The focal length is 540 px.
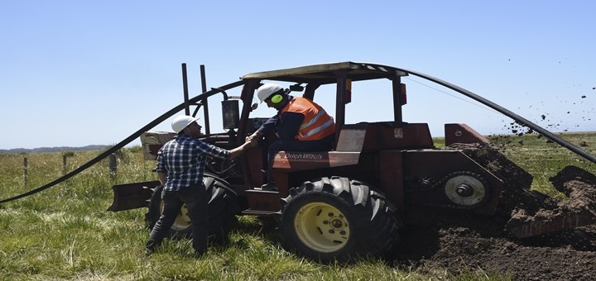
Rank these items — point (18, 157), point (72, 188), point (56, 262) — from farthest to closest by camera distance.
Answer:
point (18, 157) → point (72, 188) → point (56, 262)

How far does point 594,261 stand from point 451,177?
1333 millimetres

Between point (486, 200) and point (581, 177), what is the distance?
1.24 m

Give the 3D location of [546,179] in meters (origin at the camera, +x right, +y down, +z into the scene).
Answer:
(3.77, 0.60, 8.12)

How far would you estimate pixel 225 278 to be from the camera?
4699mm

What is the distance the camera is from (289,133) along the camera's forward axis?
18.9 feet

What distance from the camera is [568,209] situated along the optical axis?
15.2ft

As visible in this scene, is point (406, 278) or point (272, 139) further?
point (272, 139)

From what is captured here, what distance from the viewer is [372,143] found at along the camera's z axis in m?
5.55

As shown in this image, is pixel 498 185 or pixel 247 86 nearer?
pixel 498 185

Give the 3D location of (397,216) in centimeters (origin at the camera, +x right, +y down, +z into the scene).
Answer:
(95, 73, 513)

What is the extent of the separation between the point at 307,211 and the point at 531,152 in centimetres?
1047

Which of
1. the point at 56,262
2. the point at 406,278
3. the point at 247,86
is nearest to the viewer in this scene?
the point at 406,278

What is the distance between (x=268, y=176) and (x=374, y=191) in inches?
57.3

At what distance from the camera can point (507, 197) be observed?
502cm

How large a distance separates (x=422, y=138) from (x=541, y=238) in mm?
1790

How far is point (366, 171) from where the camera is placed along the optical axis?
19.0 ft

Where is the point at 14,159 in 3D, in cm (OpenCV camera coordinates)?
(-1789, 118, 3388)

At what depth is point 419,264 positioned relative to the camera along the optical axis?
4.86 m

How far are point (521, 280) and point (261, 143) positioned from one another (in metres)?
3.25

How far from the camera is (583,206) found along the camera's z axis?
15.2 ft

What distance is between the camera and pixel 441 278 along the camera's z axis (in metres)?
4.51
